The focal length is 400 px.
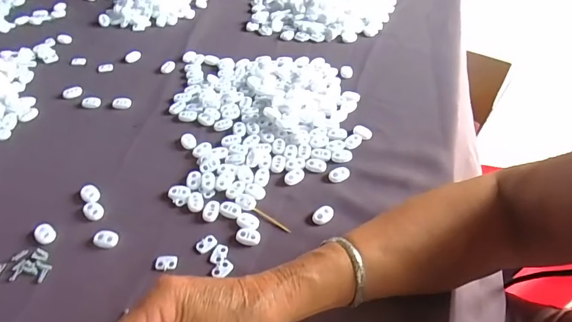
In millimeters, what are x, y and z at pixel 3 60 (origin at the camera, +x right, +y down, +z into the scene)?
(-402, -142, 566)

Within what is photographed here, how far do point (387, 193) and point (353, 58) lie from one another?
242 millimetres

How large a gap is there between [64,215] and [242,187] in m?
0.18

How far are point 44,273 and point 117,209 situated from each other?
0.08 meters

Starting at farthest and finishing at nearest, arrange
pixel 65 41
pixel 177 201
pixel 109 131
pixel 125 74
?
pixel 65 41
pixel 125 74
pixel 109 131
pixel 177 201

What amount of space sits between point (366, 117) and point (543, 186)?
0.742 feet

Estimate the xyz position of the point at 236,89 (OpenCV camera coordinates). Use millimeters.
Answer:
(-66, -95, 527)

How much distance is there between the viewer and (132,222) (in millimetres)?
395

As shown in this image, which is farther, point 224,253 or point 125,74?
point 125,74

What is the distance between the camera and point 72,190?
0.42 m

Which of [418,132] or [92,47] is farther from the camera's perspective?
[92,47]

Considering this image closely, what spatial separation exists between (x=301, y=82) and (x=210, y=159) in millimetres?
171

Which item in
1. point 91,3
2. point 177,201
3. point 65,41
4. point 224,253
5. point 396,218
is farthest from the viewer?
point 91,3

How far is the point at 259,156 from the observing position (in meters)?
0.44

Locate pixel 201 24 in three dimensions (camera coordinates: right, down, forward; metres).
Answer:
(-0.139, -0.226, 0.658)

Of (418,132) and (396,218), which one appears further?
(418,132)

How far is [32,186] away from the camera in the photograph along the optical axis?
424mm

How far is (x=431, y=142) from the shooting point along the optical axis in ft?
1.55

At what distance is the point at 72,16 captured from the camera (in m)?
0.68

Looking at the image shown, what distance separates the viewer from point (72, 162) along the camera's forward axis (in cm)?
44.2

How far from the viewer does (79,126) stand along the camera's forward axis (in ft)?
1.61

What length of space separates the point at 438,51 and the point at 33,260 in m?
0.59

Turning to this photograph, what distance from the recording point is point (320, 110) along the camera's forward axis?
1.601 feet
